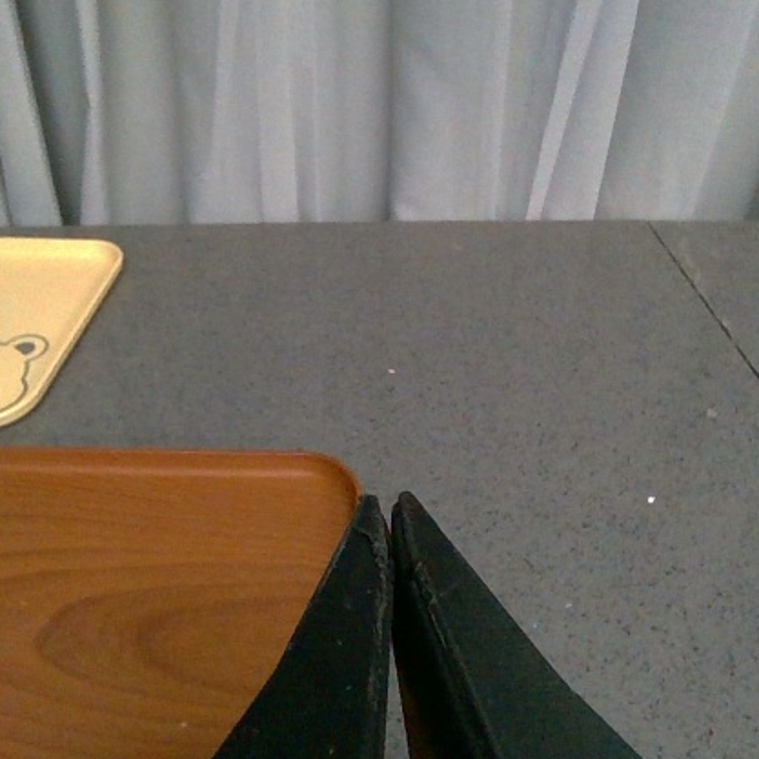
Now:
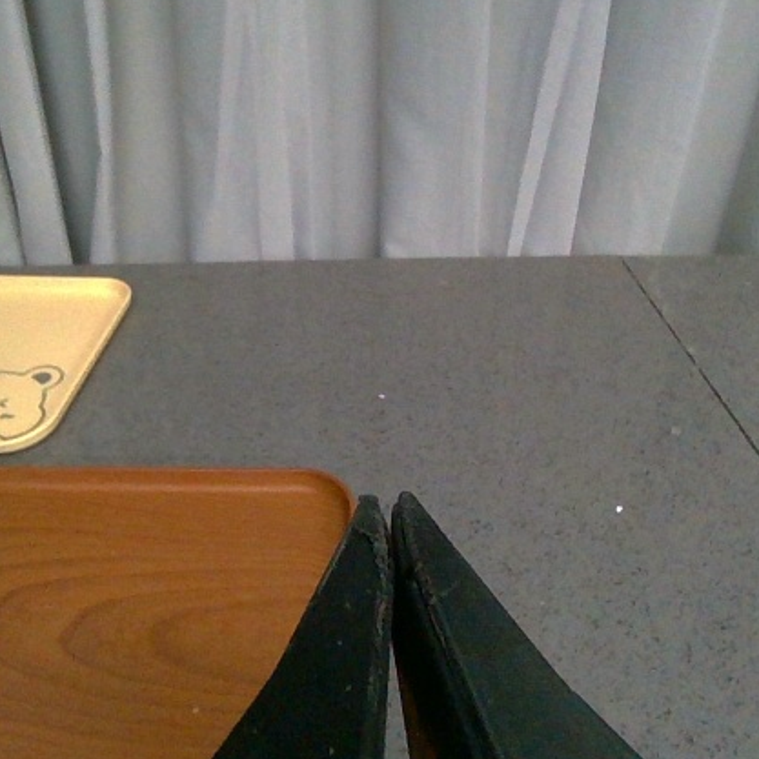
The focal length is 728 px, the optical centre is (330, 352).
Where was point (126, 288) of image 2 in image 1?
[117, 251]
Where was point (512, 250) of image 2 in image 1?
[531, 213]
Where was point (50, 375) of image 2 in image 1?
[33, 345]
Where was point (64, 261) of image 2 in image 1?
[52, 221]
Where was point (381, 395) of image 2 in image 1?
[390, 370]
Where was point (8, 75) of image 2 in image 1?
out of view
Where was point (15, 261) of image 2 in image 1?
[0, 221]
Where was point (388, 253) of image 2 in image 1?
[399, 216]
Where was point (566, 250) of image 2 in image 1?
[590, 214]
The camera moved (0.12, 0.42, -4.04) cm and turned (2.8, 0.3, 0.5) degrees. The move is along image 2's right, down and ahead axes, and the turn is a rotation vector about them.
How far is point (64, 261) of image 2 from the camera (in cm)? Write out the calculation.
In image 1: (52, 221)
Lens distortion: small
Without the rotation = (52, 221) rotated by (-2.8, -0.3, -0.5) degrees = (49, 260)
Parallax in x = 49 − 64 = -15 px
Pixels from centre = 49 − 330 = -281 px
Depth = (focal length × move right − pixels from centre × move ahead) / parallax = (728 × 0.12 − (-281) × (-4.04)) / (-15) = (87.36 − 1135.24) / (-15) = -1047.88 / (-15) = 69.9 cm
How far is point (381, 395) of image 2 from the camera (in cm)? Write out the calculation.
In image 1: (390, 370)
Lens distortion: small
Without the rotation = (390, 370) rotated by (-2.8, -0.3, -0.5) degrees = (387, 405)
Parallax in y = 405 − 395 = 10 px
Pixels from centre = 405 − 352 = 53 px
Depth = (focal length × move down − pixels from centre × move ahead) / parallax = (728 × 0.42 − 53 × (-4.04)) / 10 = (305.76 − (-214.12)) / 10 = 519.88 / 10 = 52.0 cm
